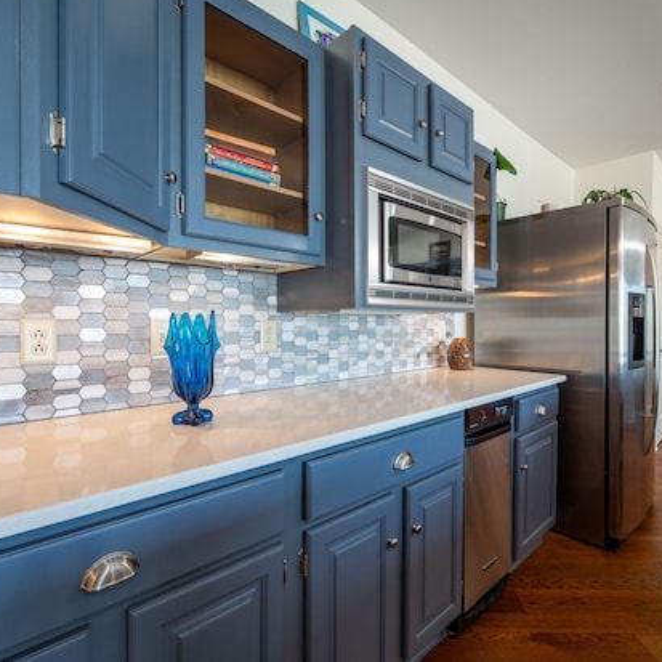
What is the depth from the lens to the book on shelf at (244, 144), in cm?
133.4
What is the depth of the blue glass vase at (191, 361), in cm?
106.0
